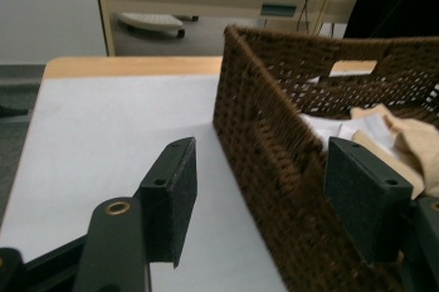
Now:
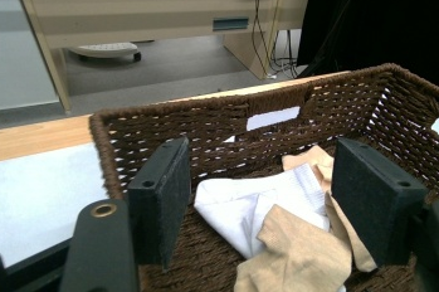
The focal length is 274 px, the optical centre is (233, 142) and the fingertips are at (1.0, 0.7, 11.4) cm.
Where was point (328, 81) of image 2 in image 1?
[407, 41]
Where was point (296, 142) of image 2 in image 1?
[365, 97]
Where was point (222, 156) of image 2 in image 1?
[305, 93]
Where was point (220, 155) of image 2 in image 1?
[305, 92]
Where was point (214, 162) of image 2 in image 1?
[298, 98]
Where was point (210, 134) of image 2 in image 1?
[302, 69]
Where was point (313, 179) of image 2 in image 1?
[382, 126]
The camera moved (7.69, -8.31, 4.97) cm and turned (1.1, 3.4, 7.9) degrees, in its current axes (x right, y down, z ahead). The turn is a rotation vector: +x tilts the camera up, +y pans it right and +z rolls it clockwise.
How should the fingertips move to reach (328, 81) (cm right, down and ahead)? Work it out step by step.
Same point in image 1: (407, 41)
Lens distortion: small
Corrected for the turn = (407, 41) rotated by (-1.1, -3.4, -7.9) degrees = (370, 29)
Disparity in y = 29 - 81 = -52 px
Pixels from centre = 29 - 142 = -113 px
Depth = (focal length × move down - pixels from centre × move ahead) / disparity = (274 × (-8.31) - (-113) × 4.97) / (-52) = (-2276.94 - (-561.61)) / (-52) = -1715.33 / (-52) = 33.0 cm
Right of the camera = (x - centre x) × depth / focal length = (328 - 233) × 33.0 / 274 = 11.4 cm
Down from the camera = (y - centre y) × depth / focal length = (81 - 142) × 33.0 / 274 = -7.3 cm
Offset = (right, down, depth) - fingertips = (11.4, -7.3, 33.0) - (1.0, 0.7, 11.4) = (10.4, -8.0, 21.6) cm
Would closing now pinch that exact spot? no
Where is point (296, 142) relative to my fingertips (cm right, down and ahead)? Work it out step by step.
Same point in image 1: (365, 97)
Lens distortion: small
Corrected for the turn = (365, 97) rotated by (-1.1, -3.4, -7.9) degrees = (338, 87)
Disparity in y = 87 - 142 = -55 px
Pixels from centre = 87 - 142 = -55 px
Depth = (focal length × move down - pixels from centre × move ahead) / disparity = (274 × (-8.31) - (-55) × 4.97) / (-55) = (-2276.94 - (-273.35)) / (-55) = -2003.59 / (-55) = 36.4 cm
Right of the camera = (x - centre x) × depth / focal length = (296 - 233) × 36.4 / 274 = 8.4 cm
Down from the camera = (y - centre y) × depth / focal length = (142 - 142) × 36.4 / 274 = 0.0 cm
Offset = (right, down, depth) - fingertips = (8.4, 0.0, 36.4) - (1.0, 0.7, 11.4) = (7.4, -0.7, 25.0) cm
Would closing now pinch that exact spot? no
